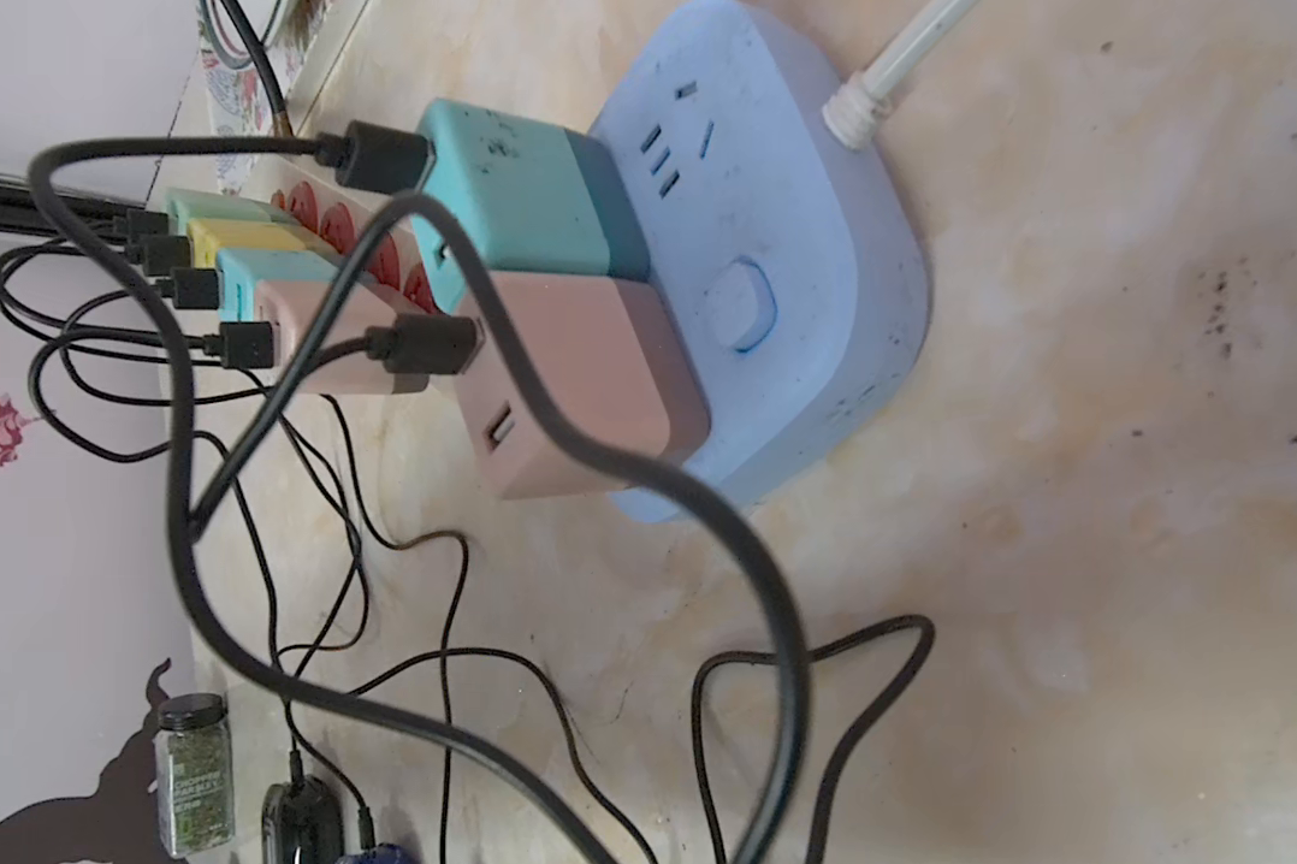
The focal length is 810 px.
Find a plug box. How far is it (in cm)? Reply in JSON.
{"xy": [522, 178], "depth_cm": 17.9}
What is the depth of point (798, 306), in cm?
16.7
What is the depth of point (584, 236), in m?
0.183
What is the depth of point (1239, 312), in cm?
13.8
